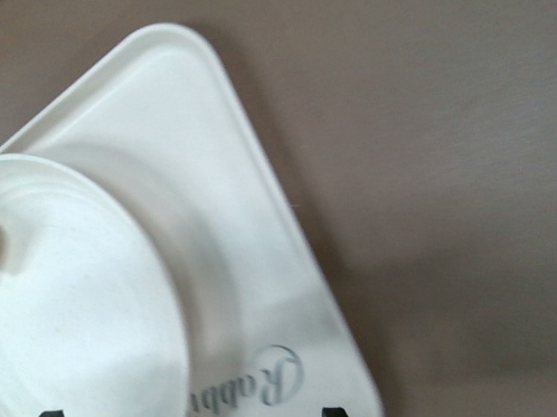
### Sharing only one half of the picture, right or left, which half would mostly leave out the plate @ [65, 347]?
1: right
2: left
1: right

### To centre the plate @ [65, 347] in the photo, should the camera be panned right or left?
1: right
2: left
2: left

